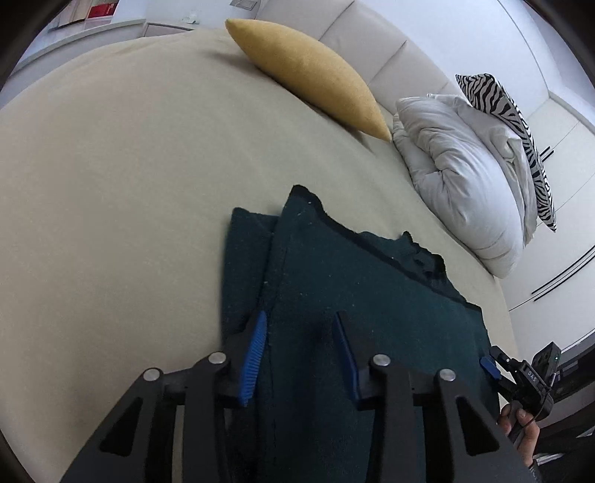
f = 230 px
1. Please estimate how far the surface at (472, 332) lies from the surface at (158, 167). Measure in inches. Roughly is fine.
18 in
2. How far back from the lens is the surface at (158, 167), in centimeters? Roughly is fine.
14 cm
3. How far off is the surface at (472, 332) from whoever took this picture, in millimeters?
281 mm
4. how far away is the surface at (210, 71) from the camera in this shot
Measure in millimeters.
268 mm
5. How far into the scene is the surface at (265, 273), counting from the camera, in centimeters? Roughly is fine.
14 cm
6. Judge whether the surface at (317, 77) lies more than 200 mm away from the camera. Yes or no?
yes
